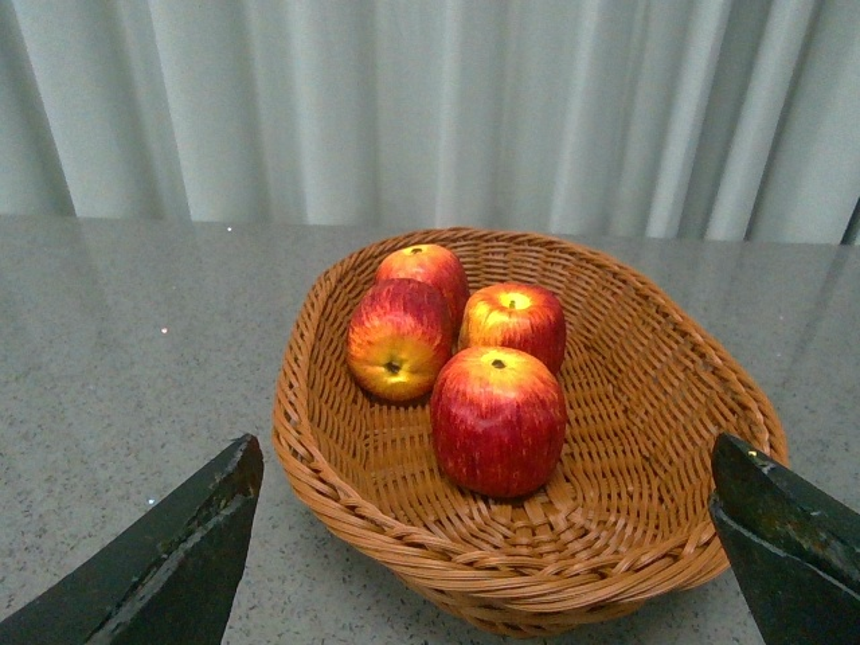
Give me the width of the red apple @ <497, 402>, please. Give it in mm. Number only.
64

What's the depth of the red apple @ <497, 402> in this frame (mm)? Number only.
247

the depth at the apple basket (mm)? Number only.
248

